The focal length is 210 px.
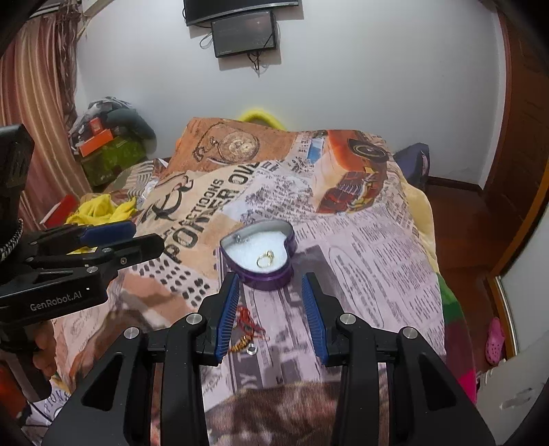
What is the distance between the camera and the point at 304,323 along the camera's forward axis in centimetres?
20.2

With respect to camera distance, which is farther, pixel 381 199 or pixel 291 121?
pixel 291 121

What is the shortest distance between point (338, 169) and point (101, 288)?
56.9 cm

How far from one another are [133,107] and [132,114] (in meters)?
0.17

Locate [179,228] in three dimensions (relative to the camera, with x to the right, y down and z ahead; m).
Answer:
(-0.141, 0.003, 0.321)

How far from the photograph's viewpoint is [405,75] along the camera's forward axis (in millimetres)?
893

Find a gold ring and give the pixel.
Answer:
(265,259)

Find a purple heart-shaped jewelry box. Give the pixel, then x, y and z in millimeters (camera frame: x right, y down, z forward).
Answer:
(270,280), at (3, 59, 231)

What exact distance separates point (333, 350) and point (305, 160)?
0.58 meters

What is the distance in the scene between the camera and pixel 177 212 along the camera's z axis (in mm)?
367

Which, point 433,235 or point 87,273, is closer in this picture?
point 87,273

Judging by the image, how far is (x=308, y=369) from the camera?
0.16 m

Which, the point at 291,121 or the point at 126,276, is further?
the point at 291,121

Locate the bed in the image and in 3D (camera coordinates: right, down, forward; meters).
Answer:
[360,240], at (0.134, 0.019, 0.285)

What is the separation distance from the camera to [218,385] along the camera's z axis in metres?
0.15

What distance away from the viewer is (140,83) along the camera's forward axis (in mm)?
1170

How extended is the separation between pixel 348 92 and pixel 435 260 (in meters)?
1.20

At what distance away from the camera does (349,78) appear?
1.02m

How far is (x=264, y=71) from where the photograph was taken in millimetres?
1095

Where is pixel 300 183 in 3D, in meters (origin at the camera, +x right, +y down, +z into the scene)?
(0.065, -0.088, 0.414)
